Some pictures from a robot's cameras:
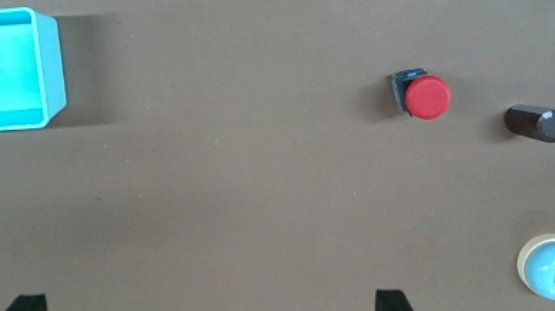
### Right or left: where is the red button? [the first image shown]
Right.

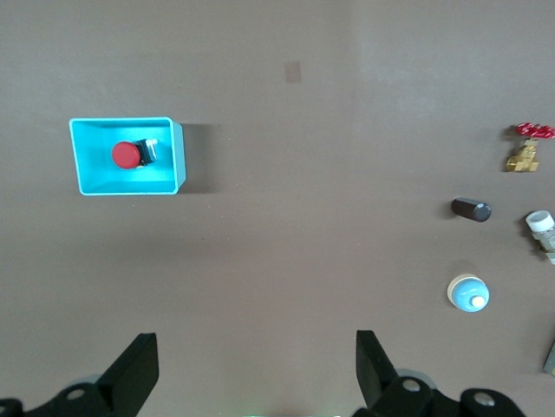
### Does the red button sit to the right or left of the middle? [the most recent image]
Left.

